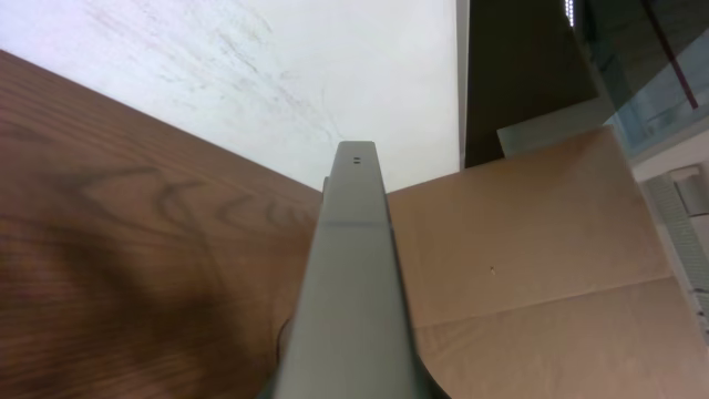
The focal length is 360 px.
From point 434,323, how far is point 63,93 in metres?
0.988

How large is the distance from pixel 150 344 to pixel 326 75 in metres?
0.335

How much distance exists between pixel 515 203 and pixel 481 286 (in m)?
0.258

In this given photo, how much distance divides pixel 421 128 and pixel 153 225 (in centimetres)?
47.4

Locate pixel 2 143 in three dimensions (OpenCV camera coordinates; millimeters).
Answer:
(-260, -42, 261)

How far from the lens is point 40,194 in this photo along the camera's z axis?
275 mm

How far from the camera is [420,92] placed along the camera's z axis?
0.531m

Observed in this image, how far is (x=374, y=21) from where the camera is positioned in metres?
0.355

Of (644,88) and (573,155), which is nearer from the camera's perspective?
(573,155)

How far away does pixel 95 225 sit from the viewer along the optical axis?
312mm

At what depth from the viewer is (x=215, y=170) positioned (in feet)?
1.682

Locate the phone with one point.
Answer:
[355, 289]

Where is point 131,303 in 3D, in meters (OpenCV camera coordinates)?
(-0.205, 0.093, 0.323)

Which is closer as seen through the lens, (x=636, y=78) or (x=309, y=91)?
(x=309, y=91)

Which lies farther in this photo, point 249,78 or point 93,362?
point 249,78

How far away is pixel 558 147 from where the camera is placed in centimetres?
102.0

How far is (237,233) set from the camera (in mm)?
519

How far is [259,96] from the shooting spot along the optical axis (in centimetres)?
43.4
